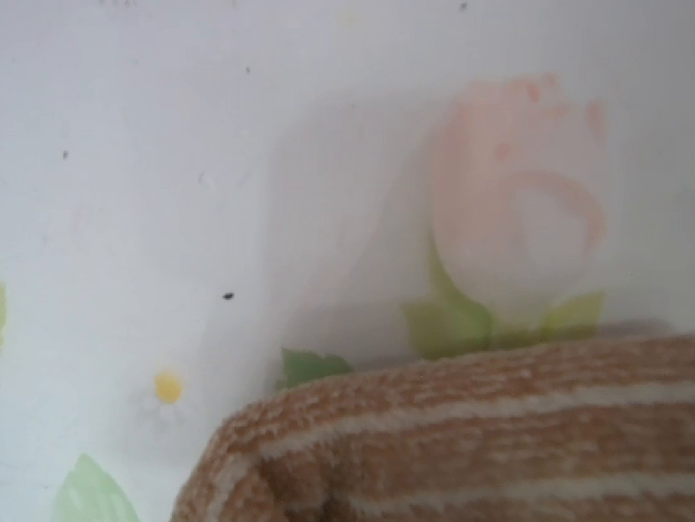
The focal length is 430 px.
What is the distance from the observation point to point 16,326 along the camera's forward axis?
0.316 feet

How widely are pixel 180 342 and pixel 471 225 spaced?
7.0 cm

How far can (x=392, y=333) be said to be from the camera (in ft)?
0.324

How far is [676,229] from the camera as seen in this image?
9.5 centimetres

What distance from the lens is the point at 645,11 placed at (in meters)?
0.087

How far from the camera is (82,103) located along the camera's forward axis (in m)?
0.086

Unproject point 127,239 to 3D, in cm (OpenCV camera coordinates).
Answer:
(-5.1, -0.5, 9.2)

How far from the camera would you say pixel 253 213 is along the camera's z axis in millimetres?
92

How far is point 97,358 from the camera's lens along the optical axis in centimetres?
9.9

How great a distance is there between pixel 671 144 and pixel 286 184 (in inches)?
2.79

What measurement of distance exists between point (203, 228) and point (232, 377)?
0.035m

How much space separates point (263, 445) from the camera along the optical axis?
81 mm

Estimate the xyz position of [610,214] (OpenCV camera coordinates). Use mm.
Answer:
(49, -8, 94)

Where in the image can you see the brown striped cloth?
[532, 502]

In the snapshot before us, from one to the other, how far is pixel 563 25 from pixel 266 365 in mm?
84
